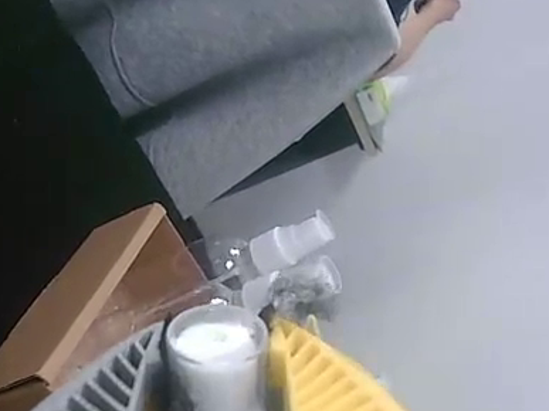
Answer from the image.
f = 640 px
**What's the z-distance of the point at (183,125) from the camera? Report lengths in m. Just the number.**
0.664

**How long would a straight line from the point at (183,125) to the point at (321,373) be? Report lengths in m. Just the number.**
0.571

**Roughly how far is the point at (504,3) from the point at (423,234) in the actual scene? Report lengths in m. Just the number.**
0.616

**Tell me the distance from the viewpoint to the point at (129,17). Report lengths in m. Just the number.**
0.631

**the depth at the point at (431,410)? Report lengths in m. Just the number.**
0.994

**Looking from the camera, how much further away is the point at (423,234) than the point at (321,373)? Report lengths in m. Just the number.**
1.181

**what's the real distance the point at (431,410) to the point at (149,260)
Report lengths in m. Just the number.**
0.751

**The point at (504,3): more than 3.3 m from the lens or not? True or false?**
false

